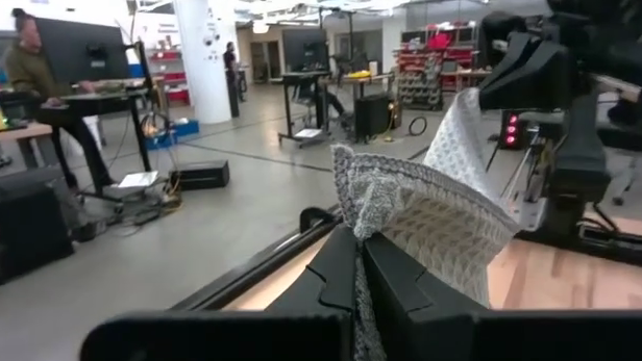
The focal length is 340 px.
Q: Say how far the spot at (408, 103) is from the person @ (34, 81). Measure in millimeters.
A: 4918 mm
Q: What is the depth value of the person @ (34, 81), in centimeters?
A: 256.1 cm
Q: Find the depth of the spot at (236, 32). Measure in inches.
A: 239.6 in
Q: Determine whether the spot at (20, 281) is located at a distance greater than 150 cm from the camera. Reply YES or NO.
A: YES
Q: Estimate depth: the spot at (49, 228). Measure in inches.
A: 84.6 in
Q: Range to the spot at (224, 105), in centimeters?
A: 583.1 cm
